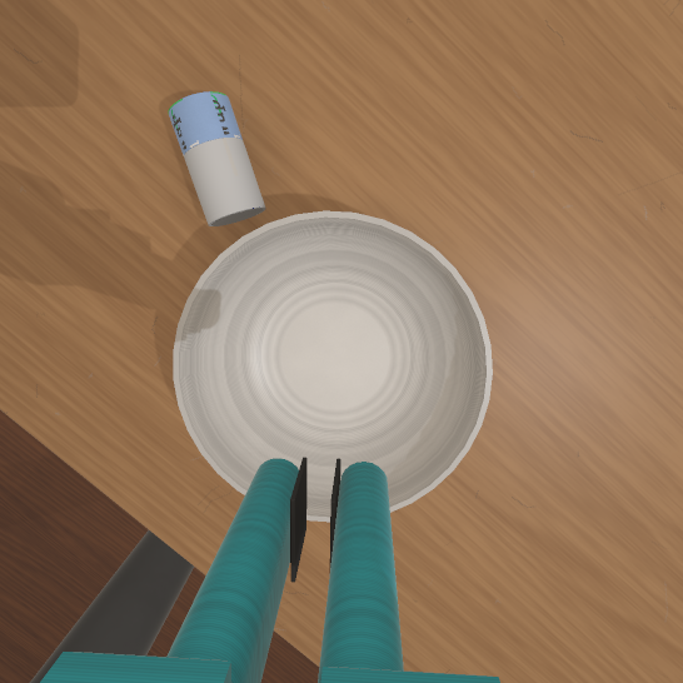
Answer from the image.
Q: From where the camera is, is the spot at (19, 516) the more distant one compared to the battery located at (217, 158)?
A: yes
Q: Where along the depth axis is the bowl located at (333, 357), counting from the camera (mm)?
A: Somewhere near 280 mm.
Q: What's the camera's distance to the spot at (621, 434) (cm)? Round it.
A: It's 29 cm away.
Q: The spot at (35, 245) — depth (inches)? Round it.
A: Estimated at 11 in.
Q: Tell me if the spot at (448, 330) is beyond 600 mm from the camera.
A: no
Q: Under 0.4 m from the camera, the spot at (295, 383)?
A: yes
